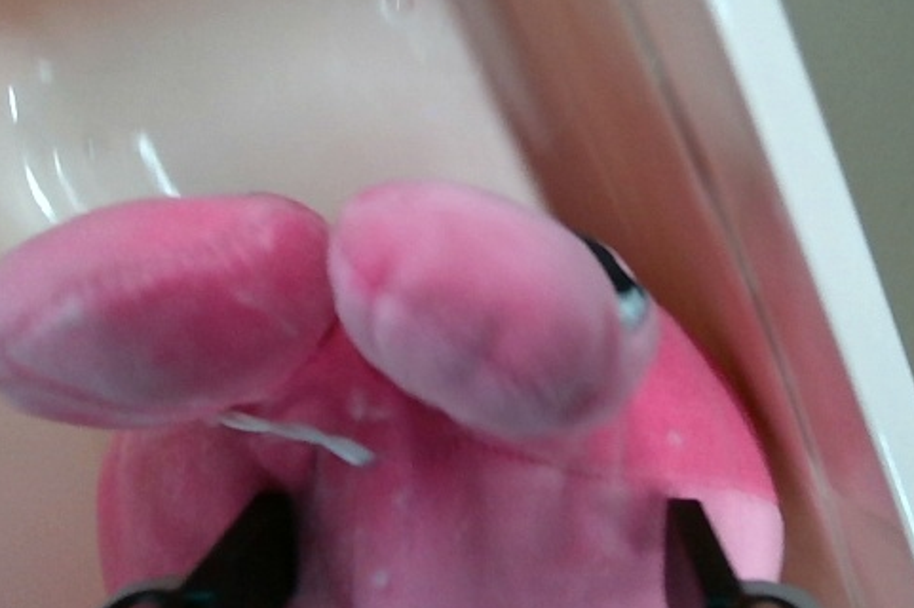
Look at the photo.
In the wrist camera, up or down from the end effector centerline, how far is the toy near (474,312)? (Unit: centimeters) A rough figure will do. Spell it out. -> up six centimetres
